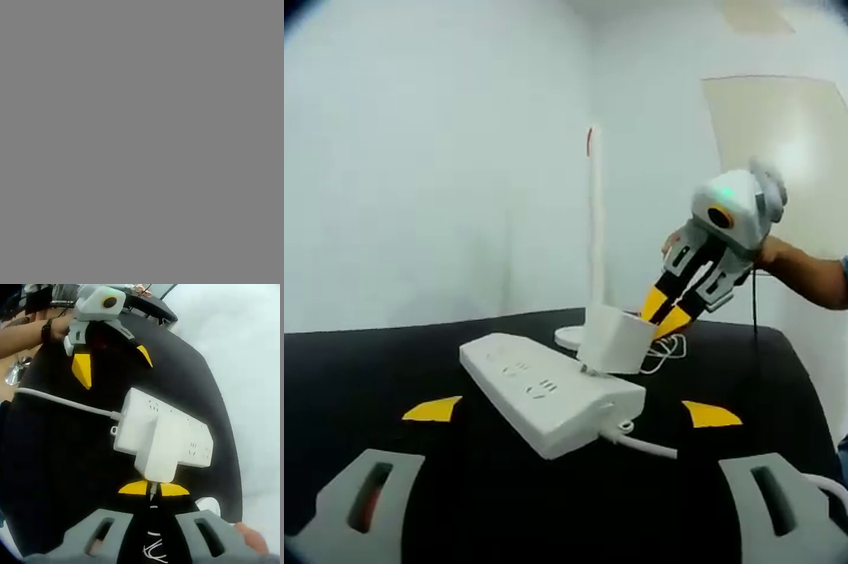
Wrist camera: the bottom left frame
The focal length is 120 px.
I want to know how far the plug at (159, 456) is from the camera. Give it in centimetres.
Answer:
10.0cm
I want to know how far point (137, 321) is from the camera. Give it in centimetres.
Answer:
37.6cm
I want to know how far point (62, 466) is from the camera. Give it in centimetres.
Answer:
12.5cm
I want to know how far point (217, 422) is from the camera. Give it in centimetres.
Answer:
35.8cm
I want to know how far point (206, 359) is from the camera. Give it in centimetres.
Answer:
58.3cm
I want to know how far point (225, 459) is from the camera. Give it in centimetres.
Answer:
31.0cm
